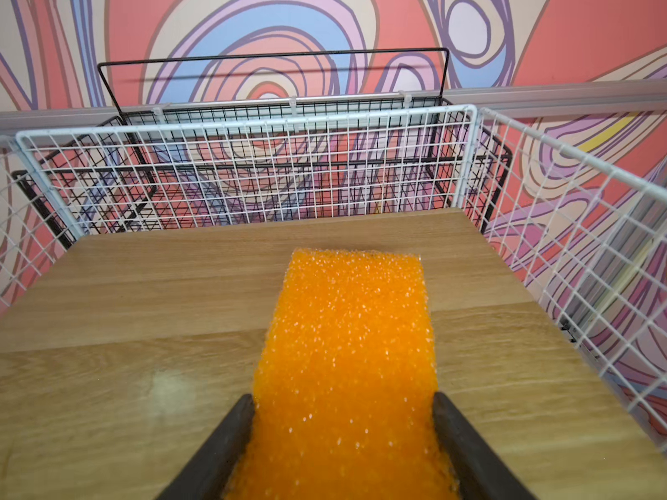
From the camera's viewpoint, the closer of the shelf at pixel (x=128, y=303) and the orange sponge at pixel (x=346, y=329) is the orange sponge.
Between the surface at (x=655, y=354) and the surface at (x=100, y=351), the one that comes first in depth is the surface at (x=100, y=351).
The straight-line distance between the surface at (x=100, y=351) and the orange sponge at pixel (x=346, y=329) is 12 centimetres.
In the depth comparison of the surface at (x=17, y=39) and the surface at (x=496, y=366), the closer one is the surface at (x=496, y=366).
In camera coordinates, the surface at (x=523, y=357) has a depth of 13 centimetres.
